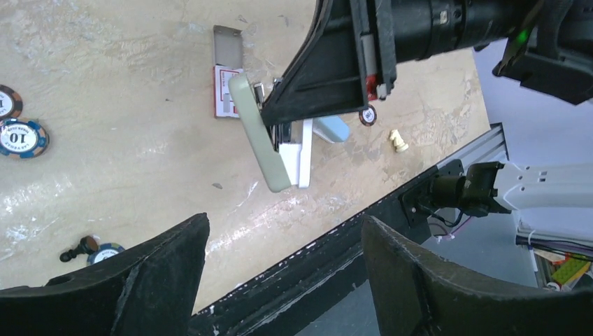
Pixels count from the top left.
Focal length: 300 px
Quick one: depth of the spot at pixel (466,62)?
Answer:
691 millimeters
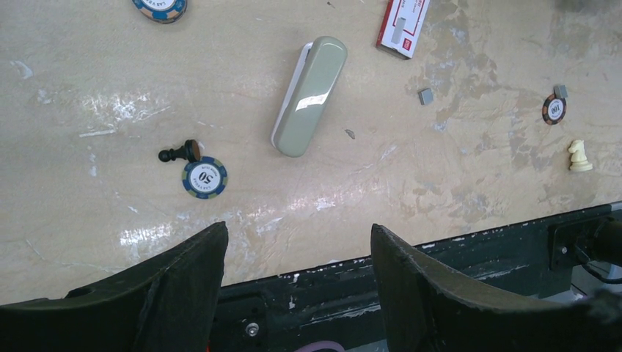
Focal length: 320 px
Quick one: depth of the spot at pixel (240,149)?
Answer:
297 millimeters
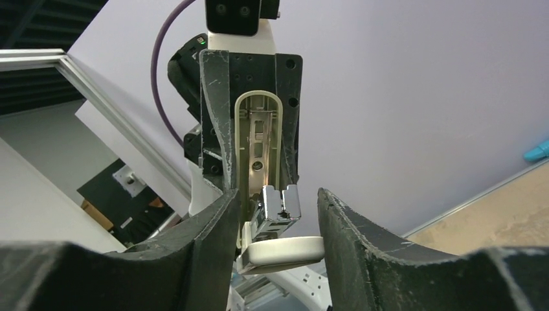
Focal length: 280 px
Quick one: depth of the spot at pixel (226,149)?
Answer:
175 millimeters
